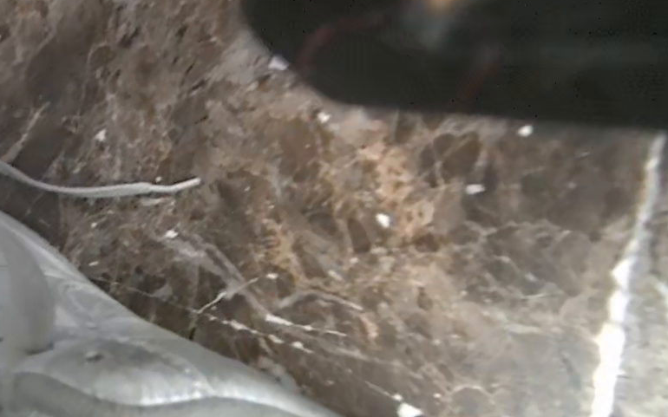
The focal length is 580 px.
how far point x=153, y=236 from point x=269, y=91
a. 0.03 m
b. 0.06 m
b
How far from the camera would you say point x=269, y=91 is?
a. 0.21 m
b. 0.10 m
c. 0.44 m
a
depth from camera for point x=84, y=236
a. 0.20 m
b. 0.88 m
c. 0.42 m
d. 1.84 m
a
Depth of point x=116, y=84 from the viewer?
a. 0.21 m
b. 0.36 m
a
